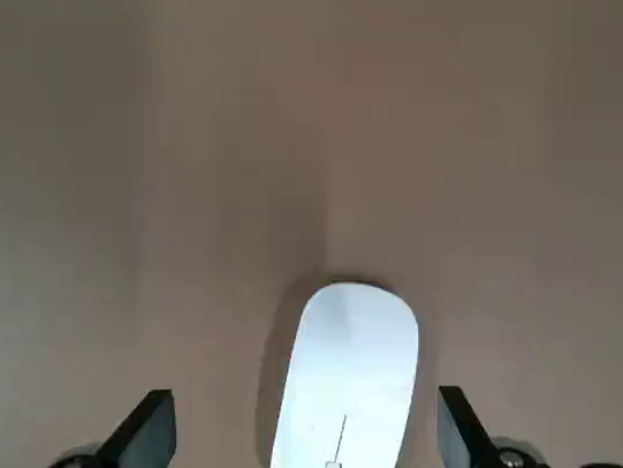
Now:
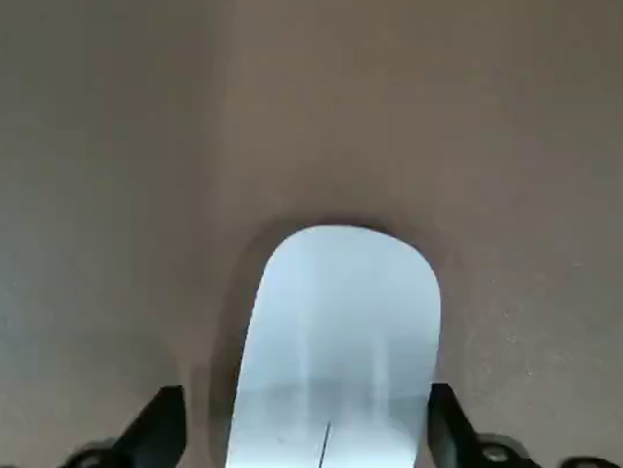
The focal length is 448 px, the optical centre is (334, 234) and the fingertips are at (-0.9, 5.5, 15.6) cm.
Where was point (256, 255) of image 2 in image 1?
[292, 301]
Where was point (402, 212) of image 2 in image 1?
[399, 272]
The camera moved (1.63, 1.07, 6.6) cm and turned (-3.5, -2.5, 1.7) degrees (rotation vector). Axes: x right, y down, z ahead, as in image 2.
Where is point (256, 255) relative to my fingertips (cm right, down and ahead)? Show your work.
Match in image 1: (292, 301)
Lens distortion: small
Without the rotation = (292, 301) rotated by (3.5, 2.5, -1.7) degrees = (313, 274)
Parallax in x = 313 - 256 = 57 px
Pixels from centre = 313 - 334 = -21 px
Depth = (focal length * move right - pixels from centre * move ahead) / parallax = (448 * 1.63 - (-21) * 6.6) / 57 = (730.24 - (-138.6)) / 57 = 868.84 / 57 = 15.2 cm
Right of the camera = (x - centre x) * depth / focal length = (256 - 334) * 15.2 / 448 = -2.6 cm
Down from the camera = (y - centre y) * depth / focal length = (255 - 234) * 15.2 / 448 = 0.7 cm
From the fingertips = (right, down, depth) - fingertips = (-2.6, 0.7, 15.2) - (-0.9, 5.5, 15.6) = (-1.7, -4.8, -0.4) cm
Between the fingers? no
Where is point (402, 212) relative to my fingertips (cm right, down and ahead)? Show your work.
Match in image 1: (399, 272)
Lens distortion: small
Without the rotation = (399, 272) rotated by (3.5, 2.5, -1.7) degrees = (420, 242)
Parallax in y = 242 - 212 = 30 px
Pixels from centre = 242 - 234 = 8 px
Depth = (focal length * move down - pixels from centre * move ahead) / parallax = (448 * 1.07 - 8 * 6.6) / 30 = (479.36 - 52.8) / 30 = 426.56 / 30 = 14.2 cm
Right of the camera = (x - centre x) * depth / focal length = (402 - 334) * 14.2 / 448 = 2.2 cm
Down from the camera = (y - centre y) * depth / focal length = (212 - 234) * 14.2 / 448 = -0.7 cm
From the fingertips = (right, down, depth) - fingertips = (2.2, -0.7, 14.2) - (-0.9, 5.5, 15.6) = (3.1, -6.2, -1.4) cm
Between the fingers? no
